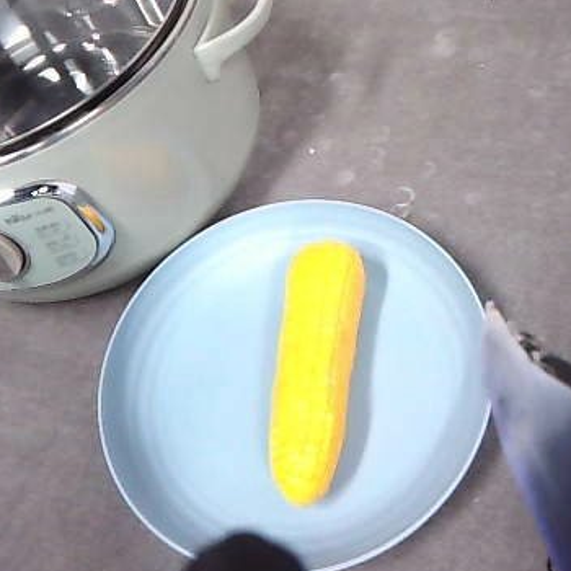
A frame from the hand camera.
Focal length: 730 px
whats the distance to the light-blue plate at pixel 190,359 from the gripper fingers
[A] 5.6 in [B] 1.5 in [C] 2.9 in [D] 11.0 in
D
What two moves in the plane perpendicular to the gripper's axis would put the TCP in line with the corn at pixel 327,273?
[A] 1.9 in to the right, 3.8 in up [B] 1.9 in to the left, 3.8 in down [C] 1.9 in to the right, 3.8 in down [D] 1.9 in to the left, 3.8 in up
C
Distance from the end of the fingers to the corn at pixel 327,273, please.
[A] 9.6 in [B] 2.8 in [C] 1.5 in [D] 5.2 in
A
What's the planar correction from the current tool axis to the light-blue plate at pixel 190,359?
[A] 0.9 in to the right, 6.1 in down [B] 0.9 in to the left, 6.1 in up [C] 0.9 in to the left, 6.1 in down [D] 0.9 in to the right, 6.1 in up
C
